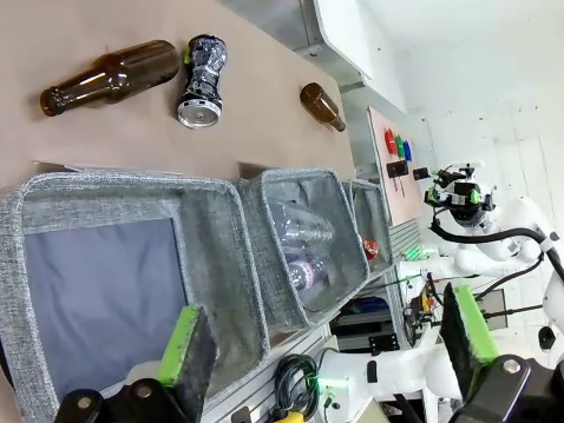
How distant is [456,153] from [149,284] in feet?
11.180

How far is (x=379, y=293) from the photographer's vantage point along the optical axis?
205.3 centimetres

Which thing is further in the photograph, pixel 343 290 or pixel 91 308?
pixel 343 290

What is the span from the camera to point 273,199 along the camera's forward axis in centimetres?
72.6

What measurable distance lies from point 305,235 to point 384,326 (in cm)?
157.3

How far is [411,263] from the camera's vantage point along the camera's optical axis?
206.4cm

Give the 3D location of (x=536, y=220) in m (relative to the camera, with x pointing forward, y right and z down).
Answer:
(0.902, 0.608, 0.028)

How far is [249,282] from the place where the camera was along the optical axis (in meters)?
0.494

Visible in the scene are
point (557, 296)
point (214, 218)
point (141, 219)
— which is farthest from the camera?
point (557, 296)

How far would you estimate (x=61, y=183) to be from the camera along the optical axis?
289 mm

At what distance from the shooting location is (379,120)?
7.119 feet

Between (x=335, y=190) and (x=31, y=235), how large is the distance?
22.29 inches

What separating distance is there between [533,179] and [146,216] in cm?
347.3

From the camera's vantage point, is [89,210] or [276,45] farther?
[276,45]

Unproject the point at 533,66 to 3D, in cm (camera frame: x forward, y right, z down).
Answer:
(305.2, 213.6, -122.6)

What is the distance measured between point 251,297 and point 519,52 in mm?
3628

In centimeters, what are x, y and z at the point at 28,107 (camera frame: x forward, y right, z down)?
(34.3, -23.8, -9.3)

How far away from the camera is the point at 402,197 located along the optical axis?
7.667 feet

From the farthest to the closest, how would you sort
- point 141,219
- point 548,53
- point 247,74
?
point 548,53, point 247,74, point 141,219

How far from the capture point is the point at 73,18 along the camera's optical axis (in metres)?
0.397

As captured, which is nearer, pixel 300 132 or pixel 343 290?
pixel 343 290

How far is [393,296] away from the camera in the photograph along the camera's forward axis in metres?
2.019

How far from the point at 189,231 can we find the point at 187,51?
0.878 ft
